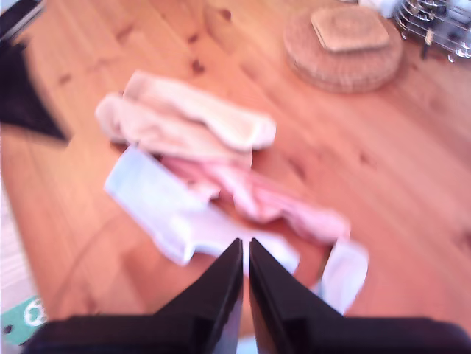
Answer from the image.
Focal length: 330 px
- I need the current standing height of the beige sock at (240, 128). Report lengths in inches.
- I'd say 2 in.
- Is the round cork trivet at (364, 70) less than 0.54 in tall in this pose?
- No
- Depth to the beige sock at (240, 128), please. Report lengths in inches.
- It's roughly 16 in from the lens.
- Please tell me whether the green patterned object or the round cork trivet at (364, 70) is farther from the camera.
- The round cork trivet is the more distant one.
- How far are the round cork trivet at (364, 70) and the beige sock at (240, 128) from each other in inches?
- Around 9 in, point to point.
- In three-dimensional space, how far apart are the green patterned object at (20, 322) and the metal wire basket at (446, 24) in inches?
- Around 27 in, point to point.
